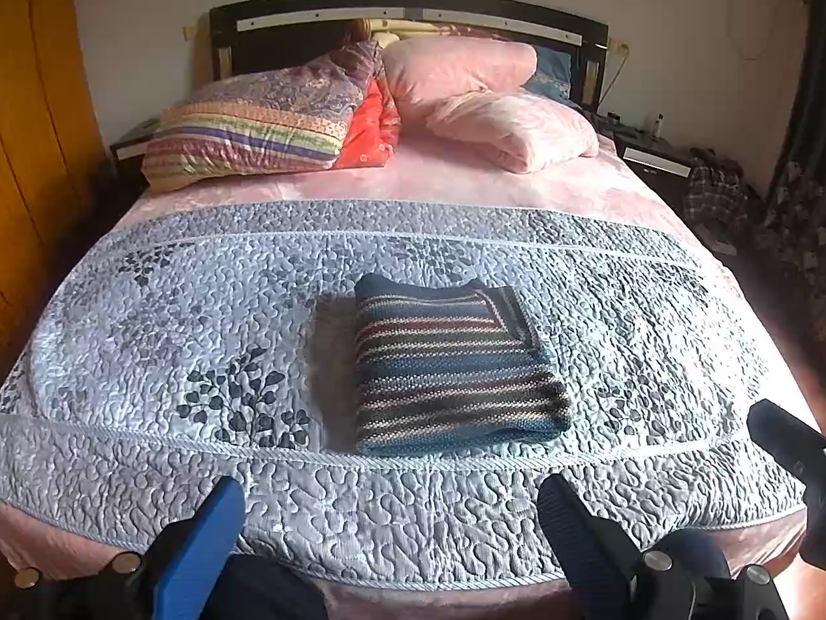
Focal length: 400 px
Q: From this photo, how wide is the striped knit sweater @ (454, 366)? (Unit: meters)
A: roughly 0.248 m
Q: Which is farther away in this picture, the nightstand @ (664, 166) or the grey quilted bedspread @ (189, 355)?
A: The nightstand, by depth.
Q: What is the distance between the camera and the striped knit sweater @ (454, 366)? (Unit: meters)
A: About 0.494 m from the camera.
